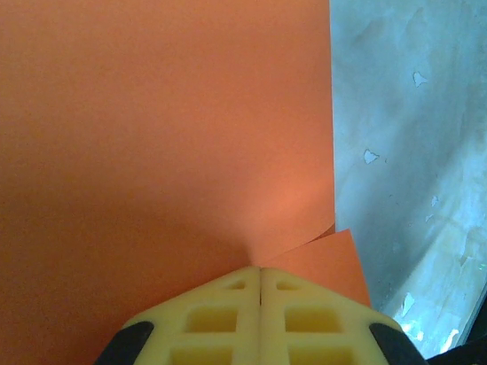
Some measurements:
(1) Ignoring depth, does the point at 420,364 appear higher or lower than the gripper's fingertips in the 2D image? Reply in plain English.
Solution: In the 2D image, the point at 420,364 appears lower than the gripper's fingertips.
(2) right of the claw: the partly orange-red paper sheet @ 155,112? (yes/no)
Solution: No
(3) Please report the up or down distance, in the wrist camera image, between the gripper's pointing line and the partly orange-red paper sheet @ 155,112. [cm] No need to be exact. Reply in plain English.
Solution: The vertical component of the partly orange-red paper sheet @ 155,112's offset from the gripper axis, in the wrist image, is 5 cm up.
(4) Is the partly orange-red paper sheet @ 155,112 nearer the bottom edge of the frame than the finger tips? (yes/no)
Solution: No.
